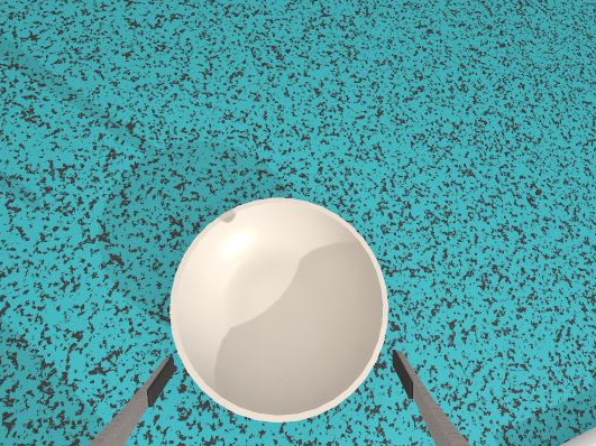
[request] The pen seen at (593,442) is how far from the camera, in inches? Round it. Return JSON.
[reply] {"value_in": 8}
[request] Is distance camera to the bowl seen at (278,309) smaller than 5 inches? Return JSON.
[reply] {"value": false}
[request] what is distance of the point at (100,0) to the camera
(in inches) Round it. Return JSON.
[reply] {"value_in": 10}
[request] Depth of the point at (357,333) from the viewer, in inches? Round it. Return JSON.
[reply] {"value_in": 8}
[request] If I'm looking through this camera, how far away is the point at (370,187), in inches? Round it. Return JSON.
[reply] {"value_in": 10}
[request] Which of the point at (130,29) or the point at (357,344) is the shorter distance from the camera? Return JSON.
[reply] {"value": "point at (357,344)"}
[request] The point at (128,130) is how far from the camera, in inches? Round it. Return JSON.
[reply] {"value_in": 9}
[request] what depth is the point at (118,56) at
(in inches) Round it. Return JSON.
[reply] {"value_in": 10}
